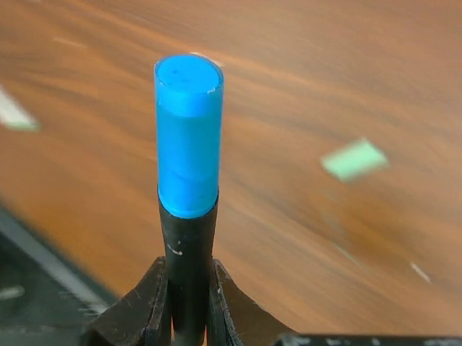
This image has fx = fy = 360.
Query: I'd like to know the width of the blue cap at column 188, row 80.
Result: 1.4 cm
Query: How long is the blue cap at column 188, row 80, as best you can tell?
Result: 3.8 cm
